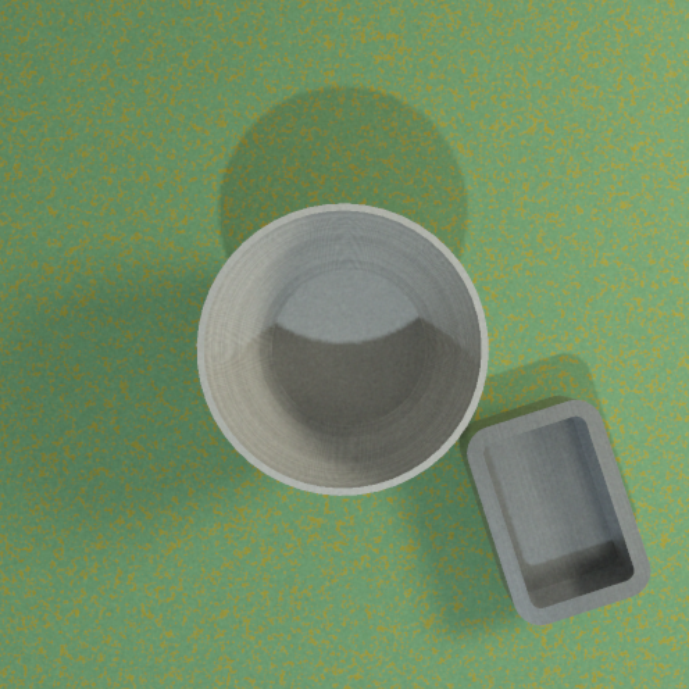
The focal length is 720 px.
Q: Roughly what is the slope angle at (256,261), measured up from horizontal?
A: 81°
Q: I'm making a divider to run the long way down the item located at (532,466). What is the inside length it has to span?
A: 67 millimeters
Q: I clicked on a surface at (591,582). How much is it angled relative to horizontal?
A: 90°
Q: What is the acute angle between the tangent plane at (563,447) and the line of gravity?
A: 90°
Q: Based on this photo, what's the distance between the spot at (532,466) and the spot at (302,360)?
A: 106 millimeters
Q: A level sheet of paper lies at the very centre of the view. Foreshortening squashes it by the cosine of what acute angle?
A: 2°
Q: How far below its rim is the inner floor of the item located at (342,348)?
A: 65 millimeters
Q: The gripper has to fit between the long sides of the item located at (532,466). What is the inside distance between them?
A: 43 millimeters
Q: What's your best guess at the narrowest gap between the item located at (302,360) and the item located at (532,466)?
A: 21 millimeters
